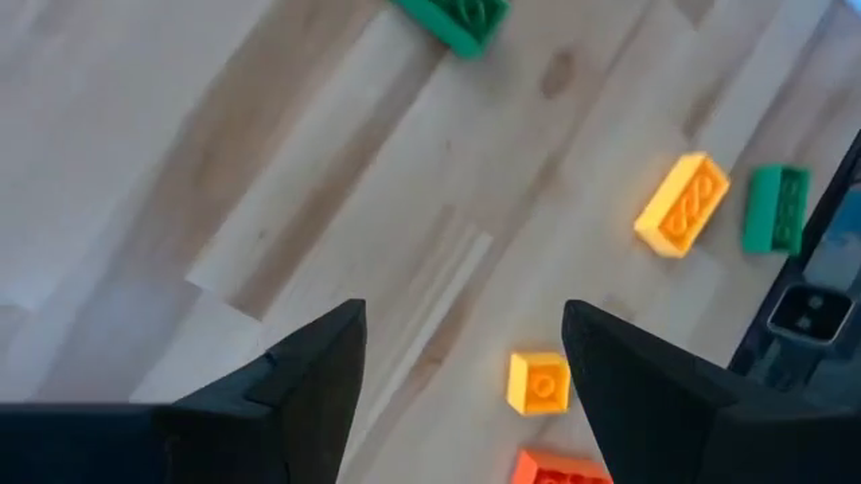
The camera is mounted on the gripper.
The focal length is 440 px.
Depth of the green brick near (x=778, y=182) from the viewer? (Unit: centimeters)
30.9 cm
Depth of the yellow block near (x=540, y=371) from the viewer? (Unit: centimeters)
26.4 cm
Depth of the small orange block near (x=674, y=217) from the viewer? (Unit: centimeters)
28.5 cm
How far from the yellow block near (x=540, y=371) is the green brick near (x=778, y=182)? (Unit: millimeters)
224 mm
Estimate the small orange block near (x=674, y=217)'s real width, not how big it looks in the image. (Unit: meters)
0.037 m
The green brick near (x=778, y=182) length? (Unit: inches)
2.4 in
